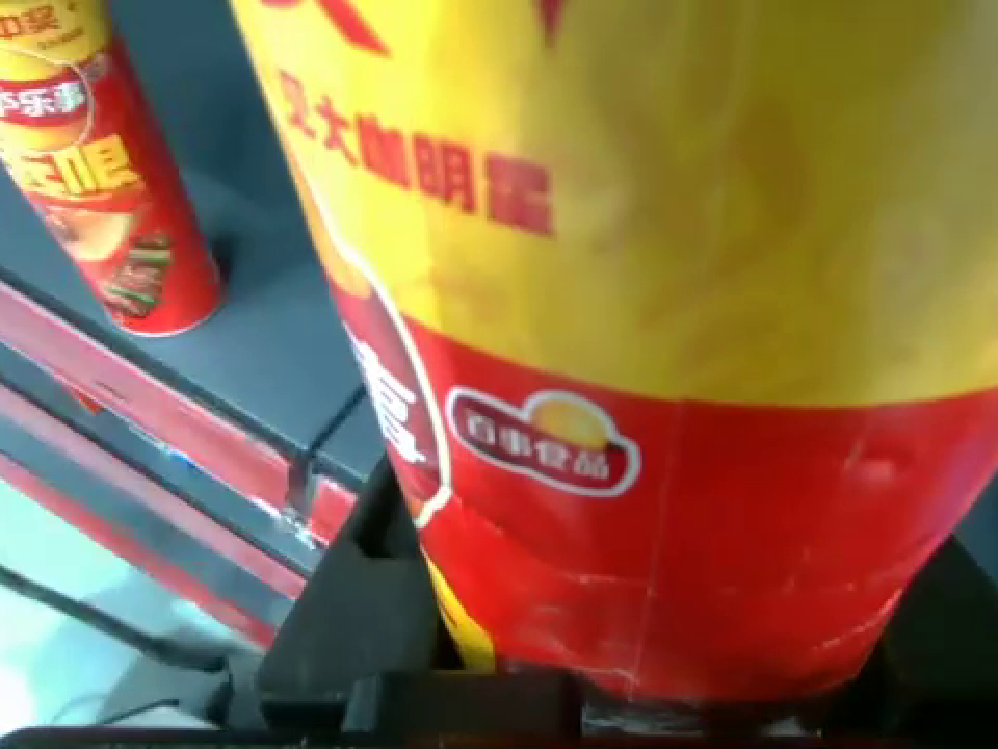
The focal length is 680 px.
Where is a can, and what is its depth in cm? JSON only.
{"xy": [30, 61], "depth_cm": 25.4}
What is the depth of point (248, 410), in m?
0.39
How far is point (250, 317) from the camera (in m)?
0.42
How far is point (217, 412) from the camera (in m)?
0.39
